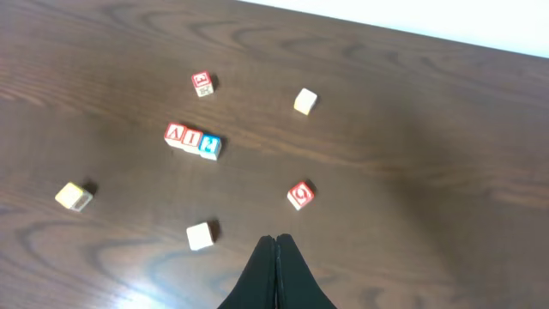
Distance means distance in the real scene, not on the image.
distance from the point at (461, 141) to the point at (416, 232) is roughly 0.204 meters
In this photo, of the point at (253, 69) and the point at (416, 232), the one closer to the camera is the point at (416, 232).
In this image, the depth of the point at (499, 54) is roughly 0.601 meters.
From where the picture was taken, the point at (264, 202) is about 0.462 meters away.
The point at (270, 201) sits 0.463 meters from the camera.
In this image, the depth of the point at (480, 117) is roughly 0.540 meters.
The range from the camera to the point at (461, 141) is 0.519 meters.
